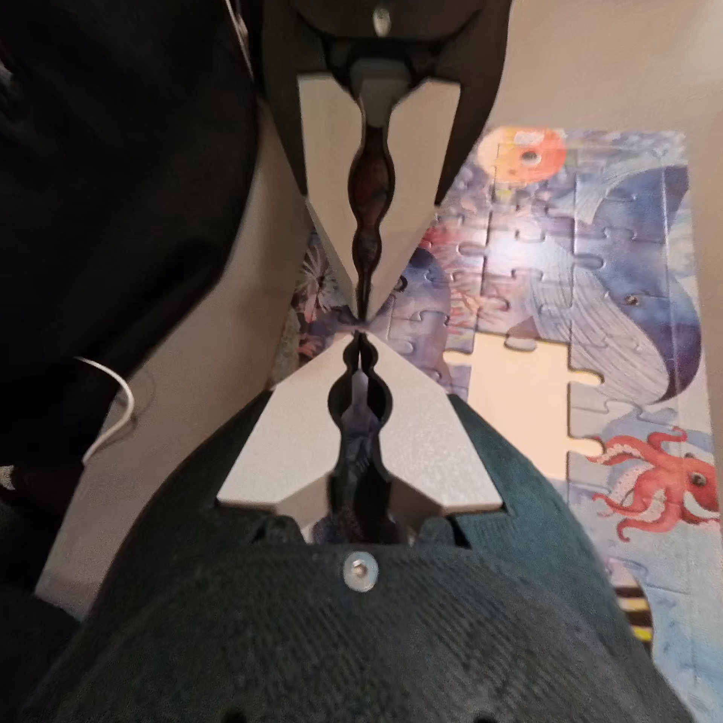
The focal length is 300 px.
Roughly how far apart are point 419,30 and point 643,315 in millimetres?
165

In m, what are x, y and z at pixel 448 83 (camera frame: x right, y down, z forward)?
(0.033, -0.105, 0.115)

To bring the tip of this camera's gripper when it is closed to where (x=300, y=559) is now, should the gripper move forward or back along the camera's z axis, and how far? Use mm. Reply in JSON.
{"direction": "back", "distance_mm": 101}

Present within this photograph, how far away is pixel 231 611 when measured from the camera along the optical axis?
0.149 feet

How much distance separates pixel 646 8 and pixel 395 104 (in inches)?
10.65

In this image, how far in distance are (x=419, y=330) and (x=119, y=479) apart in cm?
18.4

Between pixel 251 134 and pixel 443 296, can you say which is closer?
pixel 443 296

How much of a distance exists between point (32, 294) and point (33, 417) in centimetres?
7.0

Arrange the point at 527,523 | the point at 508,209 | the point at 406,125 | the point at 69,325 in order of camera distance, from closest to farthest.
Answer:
the point at 527,523 < the point at 406,125 < the point at 69,325 < the point at 508,209

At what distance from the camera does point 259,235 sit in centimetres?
20.3

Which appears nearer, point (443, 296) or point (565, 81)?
point (443, 296)

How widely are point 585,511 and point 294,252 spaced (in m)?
0.207

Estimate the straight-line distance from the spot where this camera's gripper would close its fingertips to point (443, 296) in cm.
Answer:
5.7

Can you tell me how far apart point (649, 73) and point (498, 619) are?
33.1cm

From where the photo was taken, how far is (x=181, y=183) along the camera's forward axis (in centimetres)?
18.3

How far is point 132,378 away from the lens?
0.182 m

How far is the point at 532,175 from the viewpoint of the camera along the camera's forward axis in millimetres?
191

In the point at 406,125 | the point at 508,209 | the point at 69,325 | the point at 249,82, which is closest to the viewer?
the point at 406,125

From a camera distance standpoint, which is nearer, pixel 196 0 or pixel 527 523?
pixel 527 523

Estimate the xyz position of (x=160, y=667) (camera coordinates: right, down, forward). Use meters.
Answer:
(-0.027, 0.041, 0.040)

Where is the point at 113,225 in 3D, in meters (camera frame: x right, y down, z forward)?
(-0.136, -0.074, 0.166)

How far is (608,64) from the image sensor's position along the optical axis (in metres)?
0.211

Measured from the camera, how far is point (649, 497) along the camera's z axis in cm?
13.4

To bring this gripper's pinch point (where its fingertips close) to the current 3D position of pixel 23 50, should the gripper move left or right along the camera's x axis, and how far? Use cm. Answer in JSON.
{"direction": "left", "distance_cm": 14.2}

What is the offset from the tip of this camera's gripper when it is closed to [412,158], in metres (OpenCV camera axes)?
(0.021, -0.069, -0.027)

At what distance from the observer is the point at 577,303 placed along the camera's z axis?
0.164 metres

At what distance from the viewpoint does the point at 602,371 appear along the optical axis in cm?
15.2
